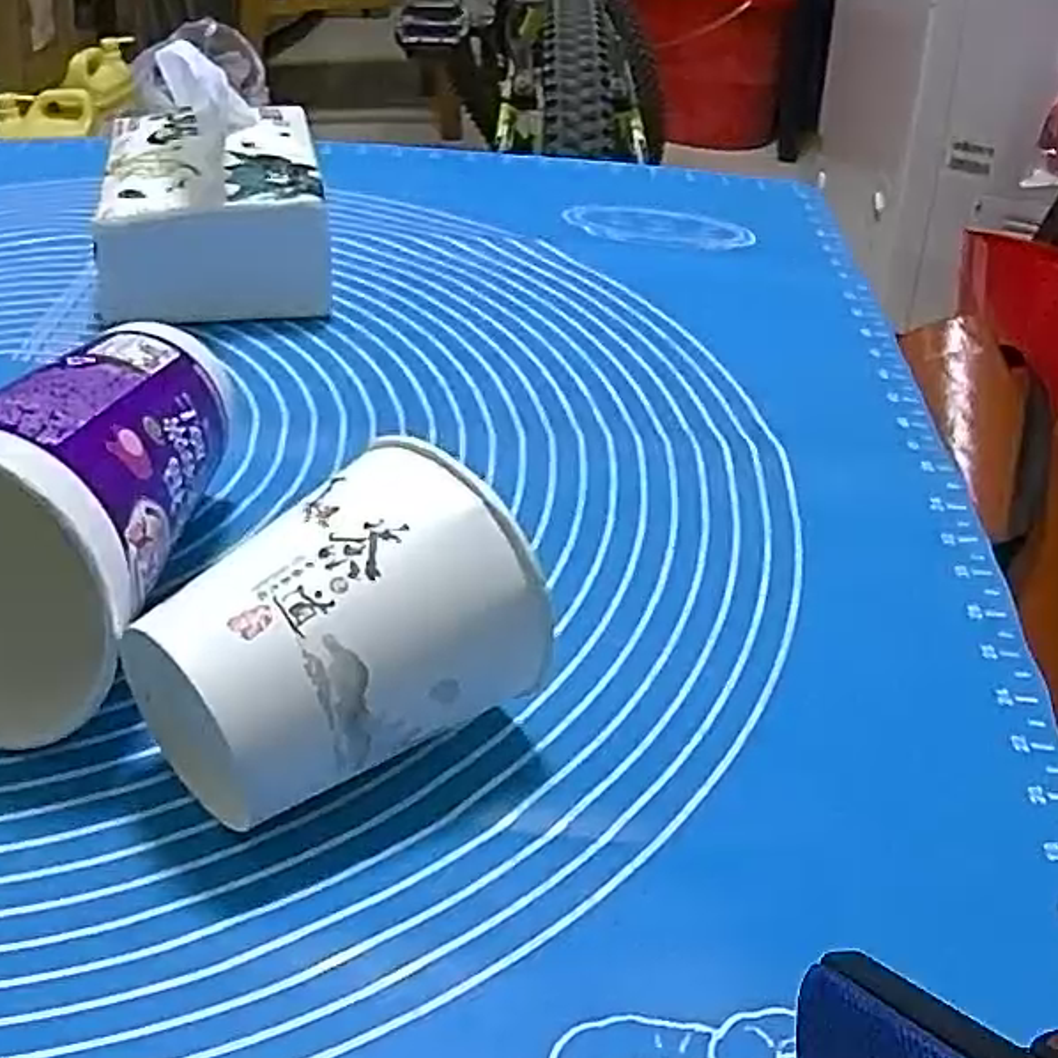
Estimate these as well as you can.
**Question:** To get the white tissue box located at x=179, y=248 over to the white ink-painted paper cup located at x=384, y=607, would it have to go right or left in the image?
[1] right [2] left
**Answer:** 1

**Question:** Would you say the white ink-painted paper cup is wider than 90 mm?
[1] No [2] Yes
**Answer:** 1

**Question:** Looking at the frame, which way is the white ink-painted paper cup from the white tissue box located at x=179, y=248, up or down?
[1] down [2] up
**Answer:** 1

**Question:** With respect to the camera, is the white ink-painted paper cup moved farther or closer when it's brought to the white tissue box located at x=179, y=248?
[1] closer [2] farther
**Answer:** 2

